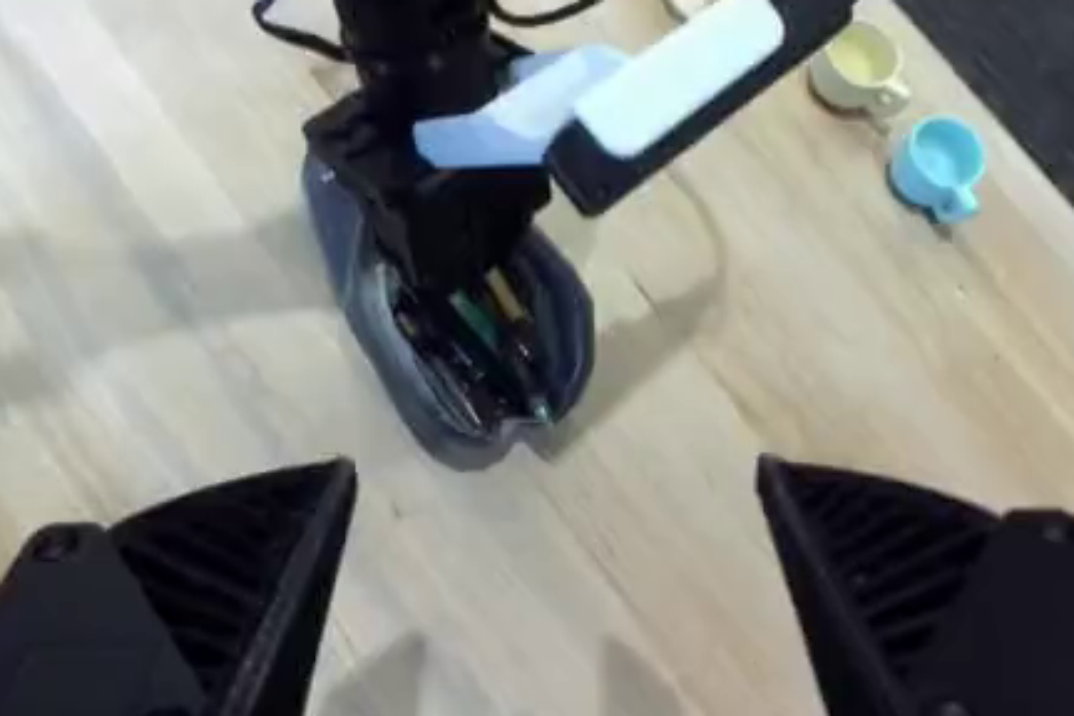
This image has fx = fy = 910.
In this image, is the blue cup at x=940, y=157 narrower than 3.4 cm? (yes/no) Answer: no
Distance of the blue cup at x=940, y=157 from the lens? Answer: 63 cm
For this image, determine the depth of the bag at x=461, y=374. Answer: 52 cm
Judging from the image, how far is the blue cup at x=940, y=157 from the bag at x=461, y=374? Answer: 37 cm
